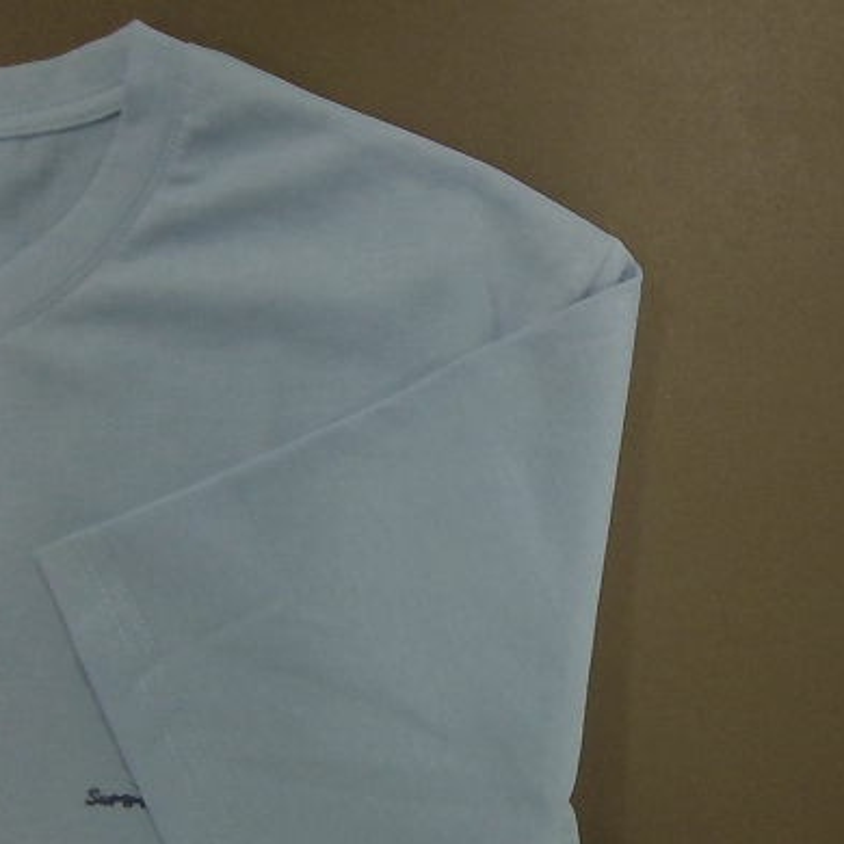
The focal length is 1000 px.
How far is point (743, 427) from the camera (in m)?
0.321
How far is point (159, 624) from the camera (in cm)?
30.2
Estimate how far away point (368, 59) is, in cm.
32.0
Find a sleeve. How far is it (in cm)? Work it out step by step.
Location: (332, 639)
Edge pixels: (73, 640), (592, 635)
Span in pixels = sqrt((592 - 73)**2 + (640 - 635)**2) = 519 px
Real span ~ 15.6 cm
Distance from the camera = focal length * real span / span in pixels = 1000 * 15.6 / 519 = 30.1 cm
